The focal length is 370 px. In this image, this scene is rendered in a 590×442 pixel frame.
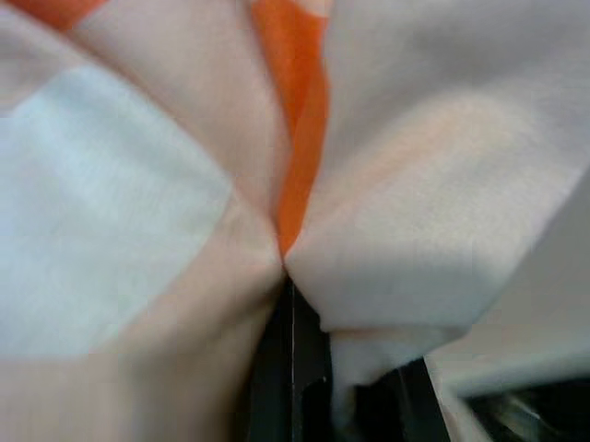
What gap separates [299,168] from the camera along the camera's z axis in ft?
0.259

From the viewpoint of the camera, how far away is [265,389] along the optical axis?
6.2 cm

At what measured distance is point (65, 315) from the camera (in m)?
0.064

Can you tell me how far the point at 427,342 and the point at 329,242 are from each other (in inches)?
0.95

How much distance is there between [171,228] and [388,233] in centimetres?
4.2

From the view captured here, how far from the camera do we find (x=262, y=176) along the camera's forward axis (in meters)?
0.083

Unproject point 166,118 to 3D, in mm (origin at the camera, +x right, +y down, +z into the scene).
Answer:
(-27, -21, 78)

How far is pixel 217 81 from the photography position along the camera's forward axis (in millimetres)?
85

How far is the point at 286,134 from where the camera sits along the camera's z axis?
0.274 ft

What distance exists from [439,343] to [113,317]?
5.6 centimetres

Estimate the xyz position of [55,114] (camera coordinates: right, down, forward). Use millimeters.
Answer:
(-47, -20, 72)

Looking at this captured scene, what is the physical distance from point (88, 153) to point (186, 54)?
1.26 inches

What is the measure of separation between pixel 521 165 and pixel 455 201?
0.013 m

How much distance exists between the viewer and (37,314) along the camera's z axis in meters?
0.064

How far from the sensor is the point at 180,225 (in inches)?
2.89

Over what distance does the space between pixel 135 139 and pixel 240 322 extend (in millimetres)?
42

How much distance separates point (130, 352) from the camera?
0.062m

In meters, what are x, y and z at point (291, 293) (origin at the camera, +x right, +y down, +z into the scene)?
(-0.001, 0.015, 0.073)
